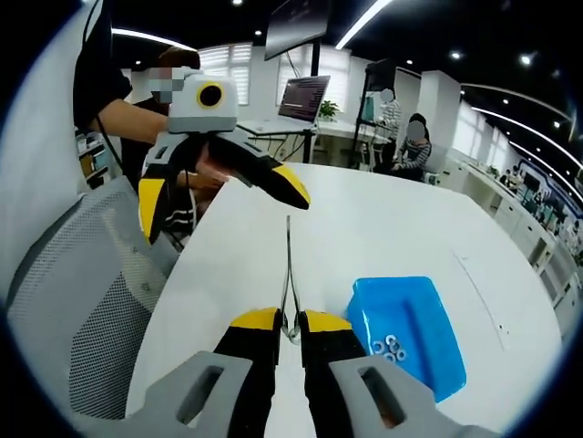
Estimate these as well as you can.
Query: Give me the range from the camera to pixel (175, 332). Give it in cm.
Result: ~17.0 centimeters
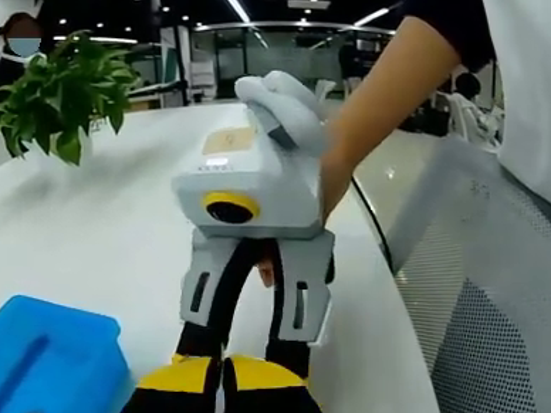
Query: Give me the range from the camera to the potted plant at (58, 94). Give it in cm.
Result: ~40.3 centimeters
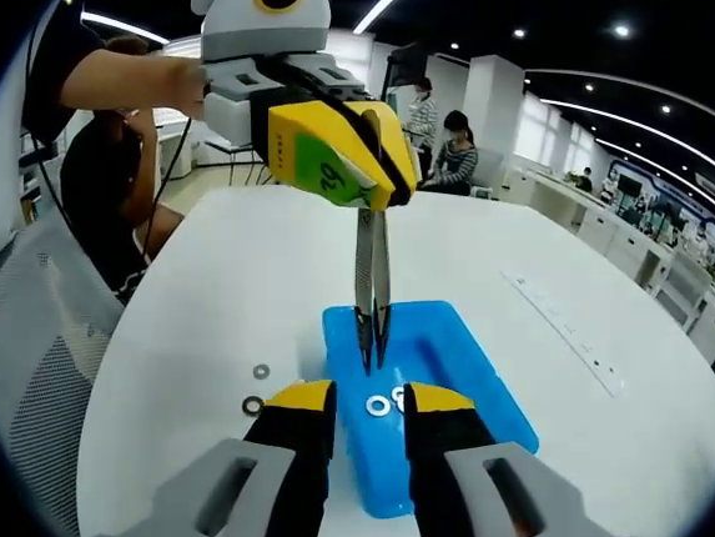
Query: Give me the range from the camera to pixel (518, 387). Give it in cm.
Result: ~21.5 centimeters
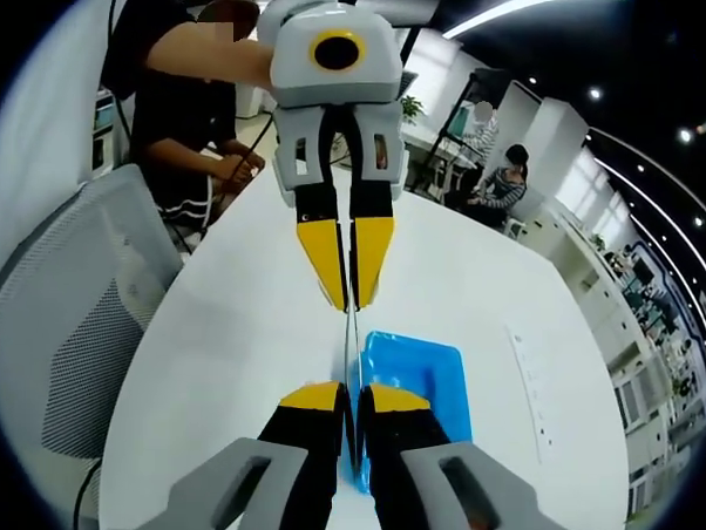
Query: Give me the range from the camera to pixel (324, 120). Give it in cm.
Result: ~13.6 centimeters
